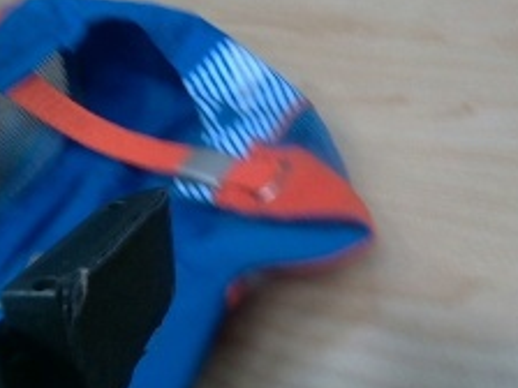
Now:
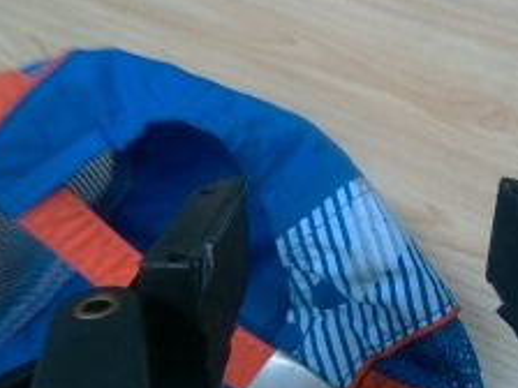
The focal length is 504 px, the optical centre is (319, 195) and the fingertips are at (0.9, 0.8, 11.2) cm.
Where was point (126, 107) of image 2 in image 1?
[68, 22]
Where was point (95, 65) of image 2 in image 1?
[45, 1]
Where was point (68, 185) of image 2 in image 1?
[40, 74]
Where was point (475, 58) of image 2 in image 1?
out of view
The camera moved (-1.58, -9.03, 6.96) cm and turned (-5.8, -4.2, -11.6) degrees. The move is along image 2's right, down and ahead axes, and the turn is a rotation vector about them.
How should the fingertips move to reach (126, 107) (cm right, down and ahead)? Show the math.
In image 1: (68, 22)
Lens distortion: small
Corrected for the turn = (68, 22) rotated by (5.8, 4.2, 11.6) degrees = (147, -75)
Disparity in y = -75 - 107 = -182 px
Pixels from centre = -75 - 195 = -270 px
Depth = (focal length * move down - pixels from centre * move ahead) / disparity = (504 * (-9.03) - (-270) * 6.96) / (-182) = (-4551.12 - (-1879.2)) / (-182) = -2671.92 / (-182) = 14.7 cm
Right of the camera = (x - centre x) * depth / focal length = (126 - 319) * 14.7 / 504 = -5.6 cm
Down from the camera = (y - centre y) * depth / focal length = (107 - 195) * 14.7 / 504 = -2.6 cm
Offset = (right, down, depth) - fingertips = (-5.6, -2.6, 14.7) - (0.9, 0.8, 11.2) = (-6.5, -3.4, 3.5) cm
Would closing now pinch that exact spot? no
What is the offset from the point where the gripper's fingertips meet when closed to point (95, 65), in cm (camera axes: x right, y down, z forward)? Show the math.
In image 1: (45, 1)
Lens distortion: small
Corrected for the turn = (45, 1) rotated by (5.8, 4.2, 11.6) degrees = (128, -101)
Disparity in y = -101 - 65 = -166 px
Pixels from centre = -101 - 195 = -296 px
Depth = (focal length * move down - pixels from centre * move ahead) / disparity = (504 * (-9.03) - (-296) * 6.96) / (-166) = (-4551.12 - (-2060.16)) / (-166) = -2490.96 / (-166) = 15.0 cm
Right of the camera = (x - centre x) * depth / focal length = (95 - 319) * 15.0 / 504 = -6.7 cm
Down from the camera = (y - centre y) * depth / focal length = (65 - 195) * 15.0 / 504 = -3.9 cm
Offset = (right, down, depth) - fingertips = (-6.7, -3.9, 15.0) - (0.9, 0.8, 11.2) = (-7.6, -4.7, 3.8) cm
Would closing now pinch that exact spot? no
